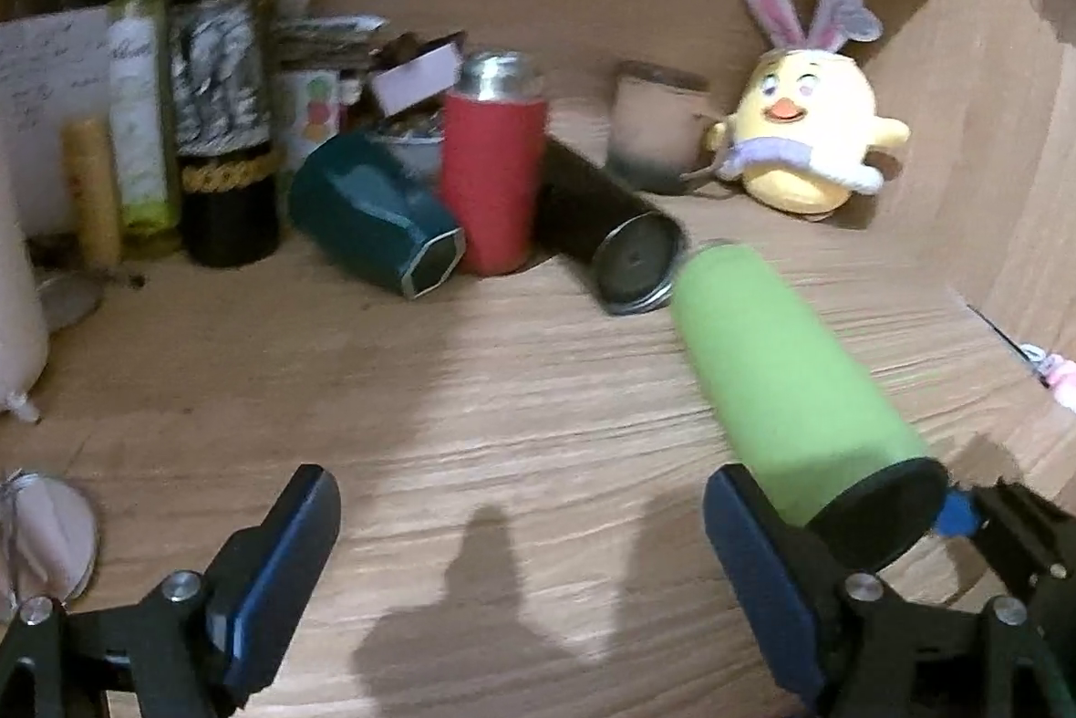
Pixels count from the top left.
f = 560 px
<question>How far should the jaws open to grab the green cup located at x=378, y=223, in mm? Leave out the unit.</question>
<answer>63</answer>
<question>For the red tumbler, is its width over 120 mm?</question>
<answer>Nope</answer>
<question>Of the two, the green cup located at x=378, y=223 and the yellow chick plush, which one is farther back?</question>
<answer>yellow chick plush</answer>
